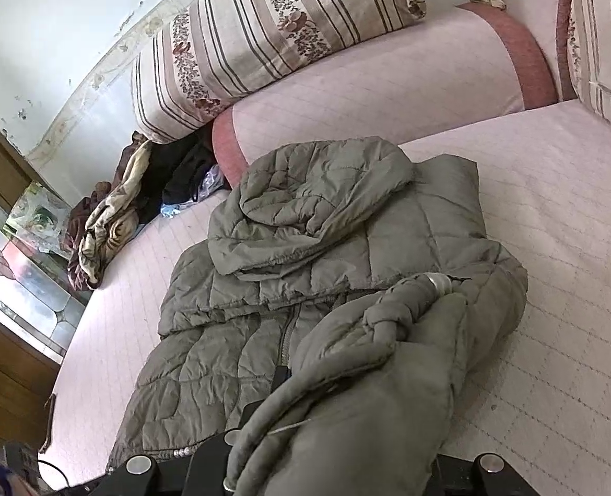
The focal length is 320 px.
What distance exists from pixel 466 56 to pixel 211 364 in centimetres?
70.3

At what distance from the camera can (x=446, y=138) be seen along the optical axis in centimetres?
55.5

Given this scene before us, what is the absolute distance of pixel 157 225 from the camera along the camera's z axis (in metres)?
0.875

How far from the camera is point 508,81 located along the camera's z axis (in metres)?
0.492

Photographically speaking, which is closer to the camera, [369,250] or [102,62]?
[369,250]

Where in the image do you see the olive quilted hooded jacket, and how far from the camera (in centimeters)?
(315,266), 36.6 centimeters

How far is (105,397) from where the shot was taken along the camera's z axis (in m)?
0.477

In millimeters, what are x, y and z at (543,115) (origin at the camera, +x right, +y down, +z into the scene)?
(466, -285, 470)

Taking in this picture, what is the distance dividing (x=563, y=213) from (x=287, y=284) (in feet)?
1.199

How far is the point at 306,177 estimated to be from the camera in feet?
1.527

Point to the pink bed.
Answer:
(601, 297)

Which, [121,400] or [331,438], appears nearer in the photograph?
[331,438]

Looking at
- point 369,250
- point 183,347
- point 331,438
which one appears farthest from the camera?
point 183,347

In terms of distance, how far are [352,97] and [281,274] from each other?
16.88 inches

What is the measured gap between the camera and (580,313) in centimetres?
22.5

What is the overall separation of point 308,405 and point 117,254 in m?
1.044

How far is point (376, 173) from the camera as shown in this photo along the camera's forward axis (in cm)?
36.8

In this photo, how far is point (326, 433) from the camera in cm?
6.0

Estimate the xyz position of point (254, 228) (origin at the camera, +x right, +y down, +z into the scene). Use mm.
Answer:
(-70, -27, 433)
